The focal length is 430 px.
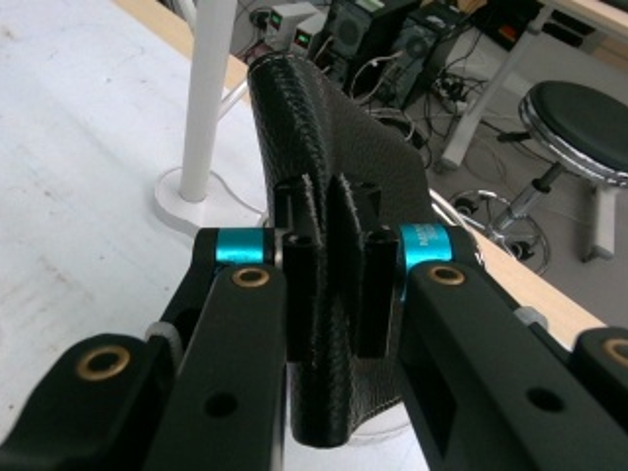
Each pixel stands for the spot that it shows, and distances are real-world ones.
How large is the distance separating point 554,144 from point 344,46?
86.0 centimetres

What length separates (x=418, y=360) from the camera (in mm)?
77

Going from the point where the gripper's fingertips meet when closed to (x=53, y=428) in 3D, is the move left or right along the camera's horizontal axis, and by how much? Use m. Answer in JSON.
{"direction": "left", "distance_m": 0.032}

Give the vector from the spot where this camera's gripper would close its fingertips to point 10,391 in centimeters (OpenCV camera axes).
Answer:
(-16.6, 7.8, 10.6)

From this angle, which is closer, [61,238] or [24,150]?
[61,238]

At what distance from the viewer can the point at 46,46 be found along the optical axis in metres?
0.395

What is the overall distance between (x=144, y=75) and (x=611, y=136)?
964mm

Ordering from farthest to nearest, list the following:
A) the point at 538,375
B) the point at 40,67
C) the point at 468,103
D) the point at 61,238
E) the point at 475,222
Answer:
the point at 468,103, the point at 475,222, the point at 40,67, the point at 61,238, the point at 538,375

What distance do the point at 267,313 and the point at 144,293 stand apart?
23.5 cm

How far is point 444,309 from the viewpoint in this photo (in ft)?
0.223

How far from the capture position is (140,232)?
11.85 inches

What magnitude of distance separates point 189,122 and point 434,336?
0.240 meters

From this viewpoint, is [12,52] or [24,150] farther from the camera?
[12,52]

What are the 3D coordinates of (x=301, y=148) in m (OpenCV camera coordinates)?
(-0.004, -0.025, 0.121)

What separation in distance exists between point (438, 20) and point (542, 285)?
4.670ft

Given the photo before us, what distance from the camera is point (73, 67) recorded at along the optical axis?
0.387 meters

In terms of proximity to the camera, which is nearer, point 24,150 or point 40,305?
point 40,305

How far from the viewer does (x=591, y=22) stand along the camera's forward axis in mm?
1117

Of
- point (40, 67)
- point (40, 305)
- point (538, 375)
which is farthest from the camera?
point (40, 67)

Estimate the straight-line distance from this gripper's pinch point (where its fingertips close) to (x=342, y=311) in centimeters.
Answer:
1.5

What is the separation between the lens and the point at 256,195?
1.137ft

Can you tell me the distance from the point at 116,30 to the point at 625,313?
1657 mm

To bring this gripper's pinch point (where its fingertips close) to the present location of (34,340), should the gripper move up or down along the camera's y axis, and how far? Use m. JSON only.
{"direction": "down", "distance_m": 0.055}

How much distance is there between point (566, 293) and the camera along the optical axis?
142.3 cm

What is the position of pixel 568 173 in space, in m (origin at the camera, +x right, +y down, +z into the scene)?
(1.092, -0.267, 1.898)

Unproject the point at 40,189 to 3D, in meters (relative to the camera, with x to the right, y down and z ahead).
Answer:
(-0.198, -0.033, 0.296)

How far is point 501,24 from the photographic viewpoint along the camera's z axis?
2.511 m
